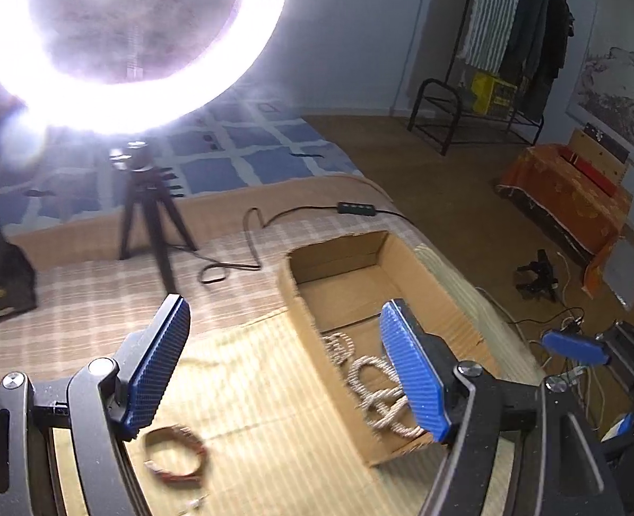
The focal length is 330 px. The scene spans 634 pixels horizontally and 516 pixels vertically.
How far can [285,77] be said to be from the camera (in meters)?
1.538

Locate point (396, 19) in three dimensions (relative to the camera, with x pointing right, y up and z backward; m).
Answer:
(0.523, 1.390, -1.534)

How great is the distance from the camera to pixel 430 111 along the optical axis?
84.75 inches

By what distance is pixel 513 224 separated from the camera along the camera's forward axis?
135.3 cm

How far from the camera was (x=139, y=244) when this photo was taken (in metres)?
0.421

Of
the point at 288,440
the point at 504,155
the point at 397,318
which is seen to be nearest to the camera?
the point at 397,318

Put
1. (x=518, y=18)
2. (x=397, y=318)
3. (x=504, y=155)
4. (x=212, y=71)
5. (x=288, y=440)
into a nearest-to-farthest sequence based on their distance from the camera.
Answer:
1. (x=397, y=318)
2. (x=212, y=71)
3. (x=288, y=440)
4. (x=518, y=18)
5. (x=504, y=155)

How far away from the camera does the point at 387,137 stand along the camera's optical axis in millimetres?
1753

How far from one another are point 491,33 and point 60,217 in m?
2.192

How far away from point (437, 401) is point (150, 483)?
288 mm

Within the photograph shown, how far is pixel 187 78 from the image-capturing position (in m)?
0.238

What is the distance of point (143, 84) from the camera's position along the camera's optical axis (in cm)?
22.1

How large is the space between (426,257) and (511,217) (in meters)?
1.201

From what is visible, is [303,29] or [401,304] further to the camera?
[303,29]

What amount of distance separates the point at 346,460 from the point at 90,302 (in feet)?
1.131

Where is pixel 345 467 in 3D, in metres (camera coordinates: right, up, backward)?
(0.034, -0.209, -0.276)

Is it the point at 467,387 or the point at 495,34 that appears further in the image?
the point at 495,34

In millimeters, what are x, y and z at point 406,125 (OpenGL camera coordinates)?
(604, 847, -1971)

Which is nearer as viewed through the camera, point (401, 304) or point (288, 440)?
point (401, 304)

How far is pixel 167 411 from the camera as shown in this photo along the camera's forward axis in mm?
275

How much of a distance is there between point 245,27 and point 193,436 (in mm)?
370

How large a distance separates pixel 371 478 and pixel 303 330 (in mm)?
179

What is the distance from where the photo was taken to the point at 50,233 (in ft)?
1.254
